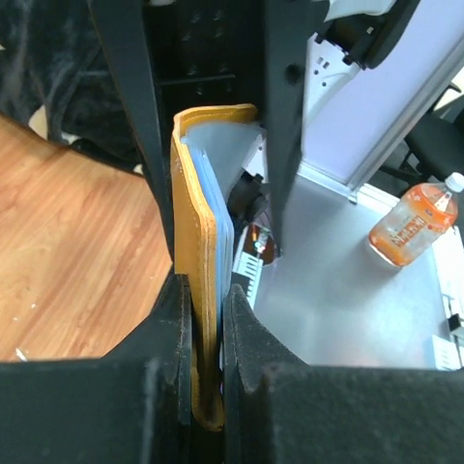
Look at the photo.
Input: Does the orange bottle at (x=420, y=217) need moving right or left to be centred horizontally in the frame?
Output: Left.
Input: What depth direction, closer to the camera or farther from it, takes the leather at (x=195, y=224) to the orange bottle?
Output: Farther.
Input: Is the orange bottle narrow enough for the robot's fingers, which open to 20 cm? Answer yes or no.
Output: Yes.
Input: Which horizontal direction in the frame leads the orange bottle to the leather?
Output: Left.
